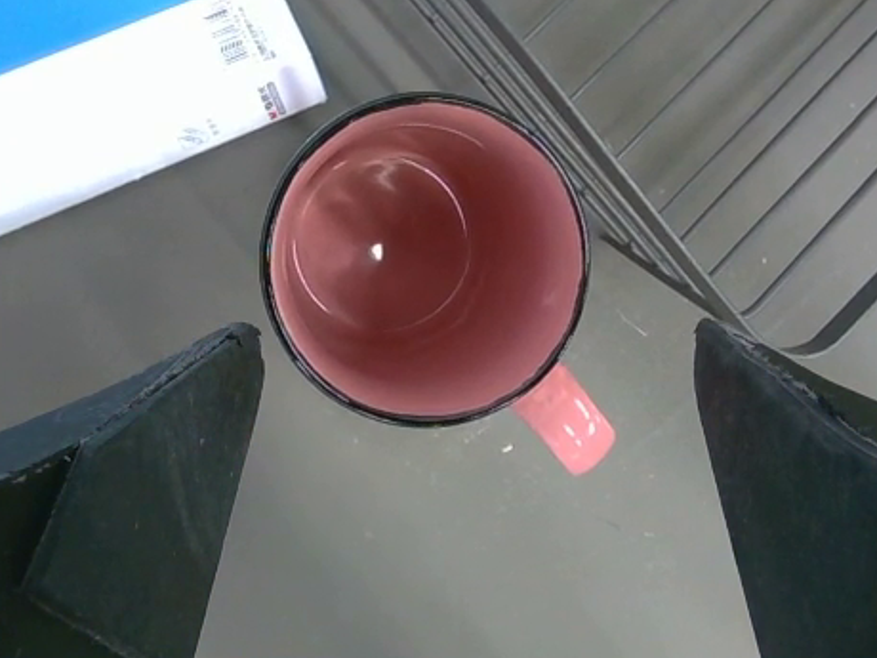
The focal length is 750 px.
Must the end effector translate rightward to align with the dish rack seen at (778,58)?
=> Yep.
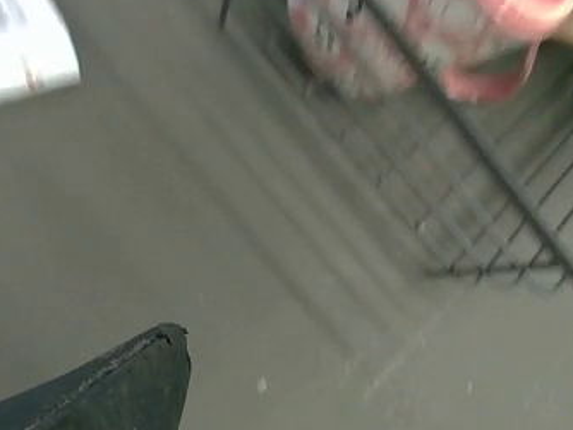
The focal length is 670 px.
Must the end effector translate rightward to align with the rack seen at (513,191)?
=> Yep.
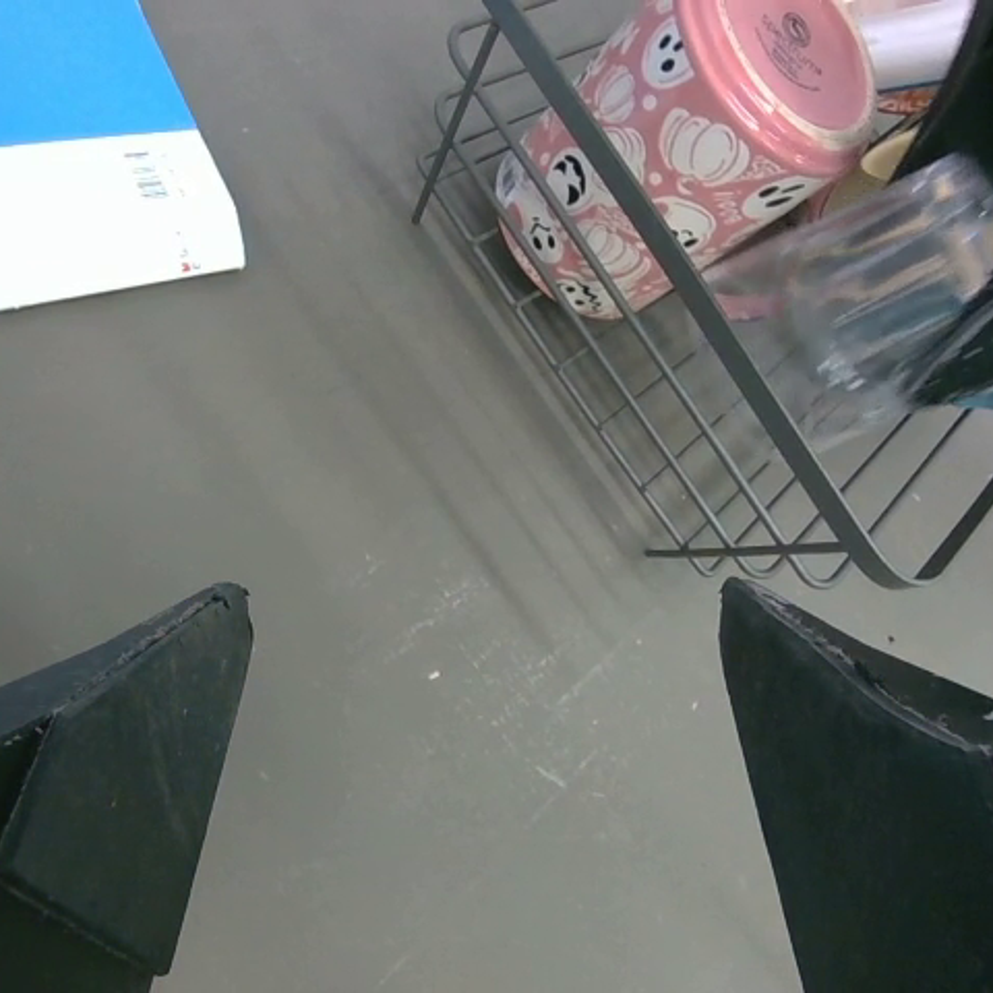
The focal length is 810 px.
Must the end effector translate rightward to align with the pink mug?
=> Yep.
